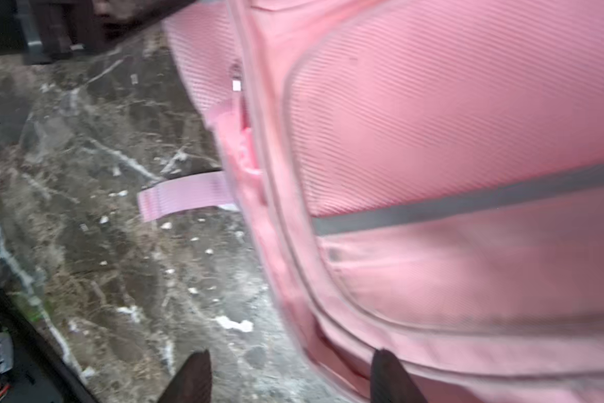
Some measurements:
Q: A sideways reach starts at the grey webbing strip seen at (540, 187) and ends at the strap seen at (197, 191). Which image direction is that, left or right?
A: Left
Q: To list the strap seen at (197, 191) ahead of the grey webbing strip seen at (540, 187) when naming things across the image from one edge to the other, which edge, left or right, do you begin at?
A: Left
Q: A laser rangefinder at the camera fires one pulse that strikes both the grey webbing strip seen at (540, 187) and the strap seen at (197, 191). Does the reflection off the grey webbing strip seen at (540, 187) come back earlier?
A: Yes
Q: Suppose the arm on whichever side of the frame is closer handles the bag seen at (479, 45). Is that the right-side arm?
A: Yes
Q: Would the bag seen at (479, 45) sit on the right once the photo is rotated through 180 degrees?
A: No
